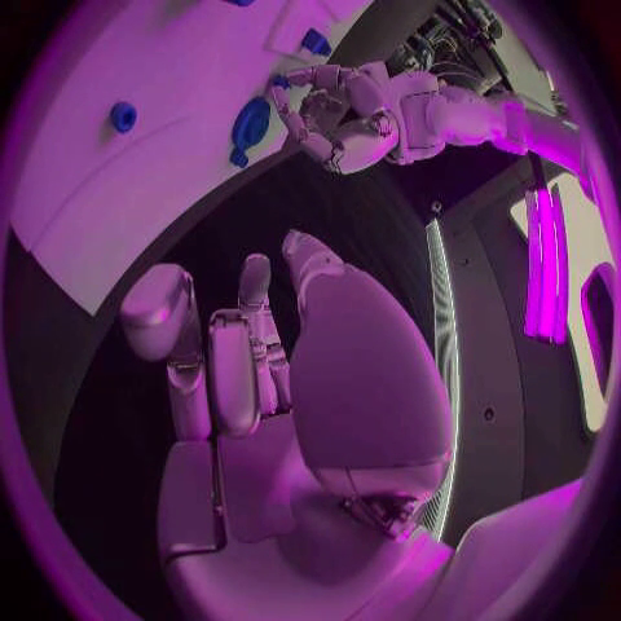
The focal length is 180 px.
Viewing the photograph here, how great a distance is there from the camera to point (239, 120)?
0.434 ft
